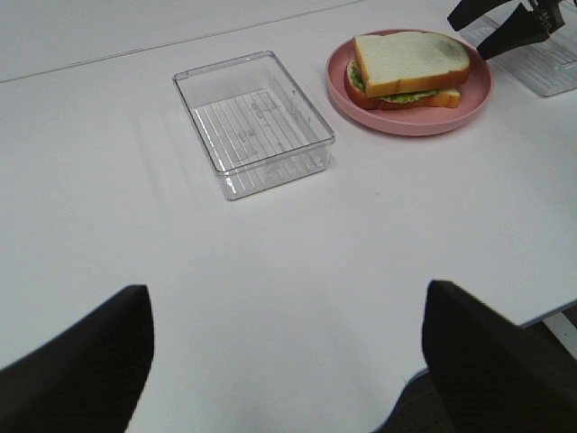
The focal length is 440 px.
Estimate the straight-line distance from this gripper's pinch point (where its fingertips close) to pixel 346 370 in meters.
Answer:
0.261

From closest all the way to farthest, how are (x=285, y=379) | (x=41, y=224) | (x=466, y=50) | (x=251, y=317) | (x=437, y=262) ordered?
(x=285, y=379), (x=251, y=317), (x=437, y=262), (x=41, y=224), (x=466, y=50)

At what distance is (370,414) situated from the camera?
333 millimetres

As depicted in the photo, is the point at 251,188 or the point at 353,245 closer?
the point at 353,245

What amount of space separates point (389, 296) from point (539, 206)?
19.7 cm

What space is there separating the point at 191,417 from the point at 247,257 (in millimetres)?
145

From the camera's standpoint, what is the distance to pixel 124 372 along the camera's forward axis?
101 mm

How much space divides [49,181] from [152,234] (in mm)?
151

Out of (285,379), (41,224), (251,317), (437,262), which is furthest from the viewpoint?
(41,224)

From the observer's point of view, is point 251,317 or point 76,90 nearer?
point 251,317

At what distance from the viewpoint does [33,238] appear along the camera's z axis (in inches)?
17.64

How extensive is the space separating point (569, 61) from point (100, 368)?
708mm

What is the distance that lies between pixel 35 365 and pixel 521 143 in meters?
0.555

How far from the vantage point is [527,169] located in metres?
0.496

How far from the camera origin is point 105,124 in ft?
1.852

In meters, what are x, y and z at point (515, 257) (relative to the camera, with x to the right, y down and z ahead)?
(0.214, 0.057, 0.420)

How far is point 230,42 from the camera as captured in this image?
0.687 metres

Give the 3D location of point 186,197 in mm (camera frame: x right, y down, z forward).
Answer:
(-109, 0, 481)

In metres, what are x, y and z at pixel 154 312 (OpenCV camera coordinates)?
(-0.116, 0.101, 0.391)

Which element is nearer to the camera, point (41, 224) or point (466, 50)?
point (41, 224)

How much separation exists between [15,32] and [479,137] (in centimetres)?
71.6

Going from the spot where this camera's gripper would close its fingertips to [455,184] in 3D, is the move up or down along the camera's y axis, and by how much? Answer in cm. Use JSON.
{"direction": "up", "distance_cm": 4.5}

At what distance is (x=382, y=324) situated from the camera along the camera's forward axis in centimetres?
37.9

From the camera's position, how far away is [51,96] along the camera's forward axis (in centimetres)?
60.6

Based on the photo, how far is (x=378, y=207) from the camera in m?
0.465

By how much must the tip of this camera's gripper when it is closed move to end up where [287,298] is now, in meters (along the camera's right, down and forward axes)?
(0.000, 0.059, 0.277)

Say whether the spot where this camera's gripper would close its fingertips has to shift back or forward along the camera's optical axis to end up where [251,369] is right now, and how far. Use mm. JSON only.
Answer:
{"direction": "forward", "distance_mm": 236}
